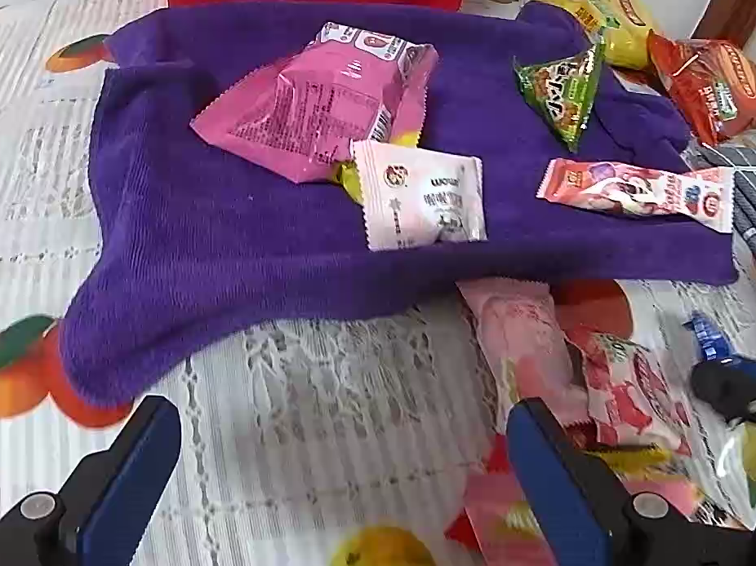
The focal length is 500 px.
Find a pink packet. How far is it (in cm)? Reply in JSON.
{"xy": [318, 105], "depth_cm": 23.0}
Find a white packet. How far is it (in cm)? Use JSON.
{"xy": [422, 198], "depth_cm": 20.7}
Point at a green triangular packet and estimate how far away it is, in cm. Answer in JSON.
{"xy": [559, 87], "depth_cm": 29.0}
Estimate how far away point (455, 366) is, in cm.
21.1
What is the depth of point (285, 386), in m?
0.195
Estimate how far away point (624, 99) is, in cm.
30.8
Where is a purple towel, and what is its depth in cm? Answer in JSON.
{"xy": [206, 211], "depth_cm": 20.9}
